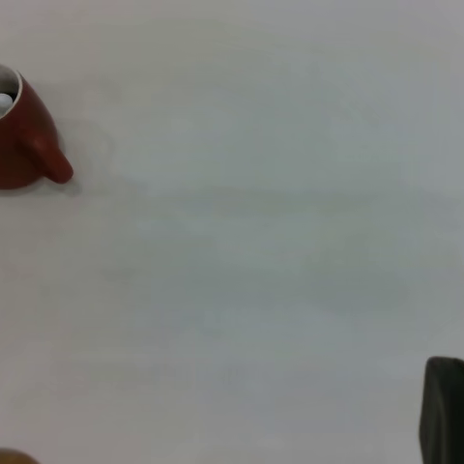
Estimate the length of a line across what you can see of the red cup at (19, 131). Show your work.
True size ~ 11.1 cm
Endpoints: (19, 73), (19, 188)
Size in pixels = 188 - 73 = 115 px
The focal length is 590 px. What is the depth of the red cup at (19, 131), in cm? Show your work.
Distance from the camera = focal length * true size / size in pixels = 590 * 11.1 / 115 = 56.9 cm
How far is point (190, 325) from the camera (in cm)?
50.1
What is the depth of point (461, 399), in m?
0.104
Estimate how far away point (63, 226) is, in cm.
54.8
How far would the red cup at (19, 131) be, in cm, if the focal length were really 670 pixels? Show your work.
Distance from the camera = focal length * true size / size in pixels = 670 * 11.1 / 115 = 64.7 cm
